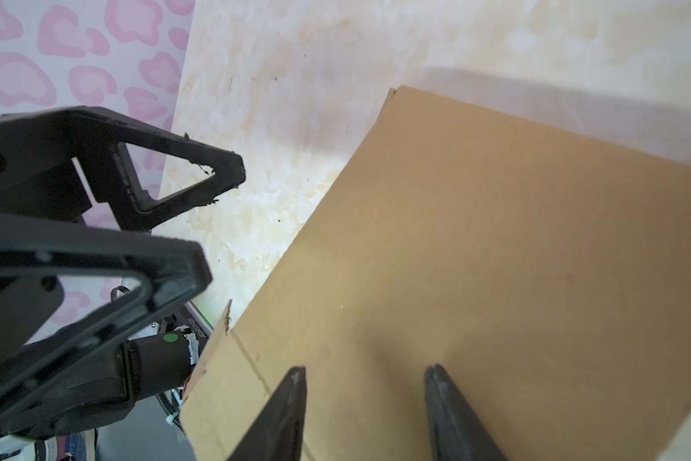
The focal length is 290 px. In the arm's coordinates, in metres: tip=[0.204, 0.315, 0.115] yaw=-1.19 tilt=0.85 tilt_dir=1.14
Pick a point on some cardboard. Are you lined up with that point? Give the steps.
Cardboard: pixel (502, 248)
Going straight down, the gripper lands at: (388, 367)
Error right in the image ≈ 0.037 m
Error up in the image ≈ 0.041 m
Image right, in the arm's axes = (cos(yaw), sin(yaw)) = (cos(-1.19), sin(-1.19)) = (0.372, -0.928)
Image up, in the arm's axes = (-sin(yaw), cos(yaw)) = (0.928, 0.372)
Move = error right · image right + error up · image up = 0.037 · (0.372, -0.928) + 0.041 · (0.928, 0.372) = (0.052, -0.019) m
New position = tip + move = (0.204, 0.315) + (0.052, -0.019) = (0.256, 0.296) m
Length of the move = √(0.052² + (-0.019)²) = 0.055 m
Lined up (within 0.02 m)? 0.055 ≥ 0.02, so no
